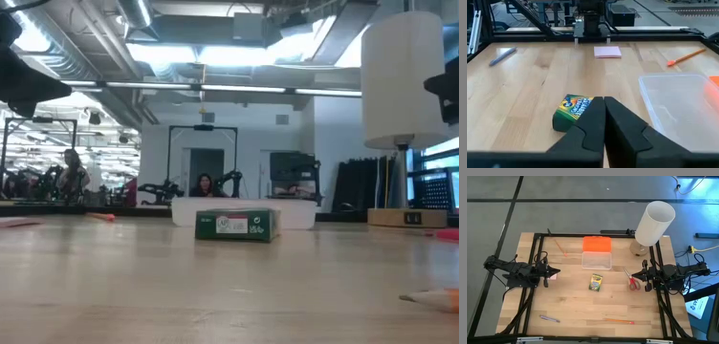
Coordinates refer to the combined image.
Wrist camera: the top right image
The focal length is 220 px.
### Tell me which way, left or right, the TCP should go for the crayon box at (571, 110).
Left.

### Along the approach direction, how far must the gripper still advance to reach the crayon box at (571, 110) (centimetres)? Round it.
22 cm.

